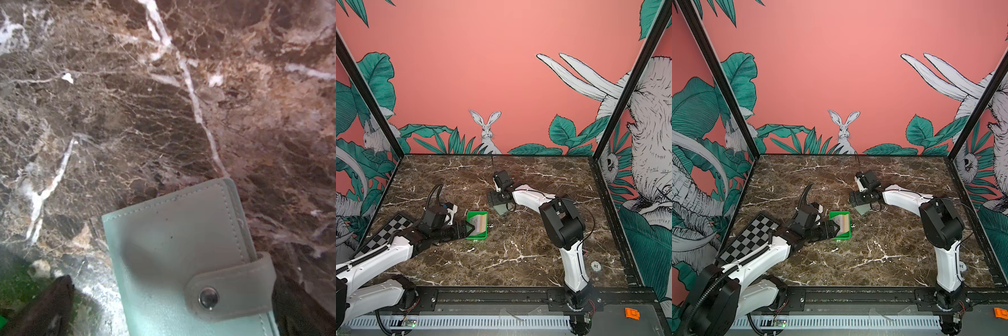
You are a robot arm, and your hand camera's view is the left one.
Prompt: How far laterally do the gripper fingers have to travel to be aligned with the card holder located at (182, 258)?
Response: right by 0.8 cm

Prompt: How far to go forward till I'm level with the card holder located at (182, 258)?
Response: 2.3 cm

